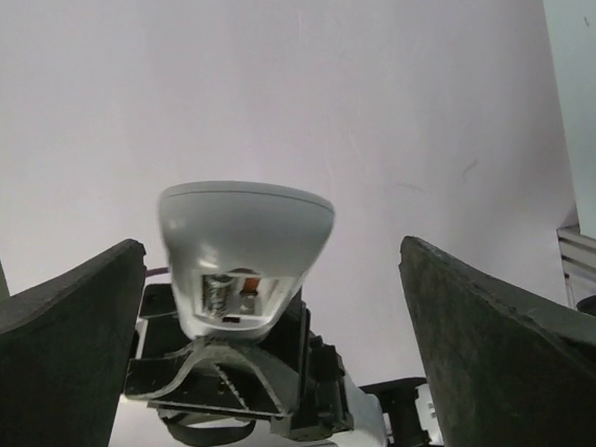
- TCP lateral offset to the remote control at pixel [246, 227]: Left by 6 mm.
